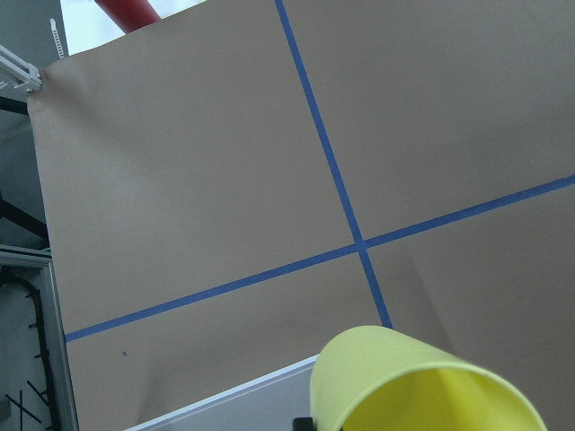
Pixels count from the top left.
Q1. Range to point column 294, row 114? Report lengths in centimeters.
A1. The range from the camera to point column 294, row 114 is 53.0 centimeters.

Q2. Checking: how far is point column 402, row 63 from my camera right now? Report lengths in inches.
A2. In this image, the depth of point column 402, row 63 is roughly 20.2 inches.

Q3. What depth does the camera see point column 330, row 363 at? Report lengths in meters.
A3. From the viewpoint of this photo, point column 330, row 363 is 0.191 meters away.

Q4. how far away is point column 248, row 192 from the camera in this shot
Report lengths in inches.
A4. The z-distance from the camera to point column 248, row 192 is 20.6 inches.

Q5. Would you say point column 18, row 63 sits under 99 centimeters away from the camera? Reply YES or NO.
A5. YES

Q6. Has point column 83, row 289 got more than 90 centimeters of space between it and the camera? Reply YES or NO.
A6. NO

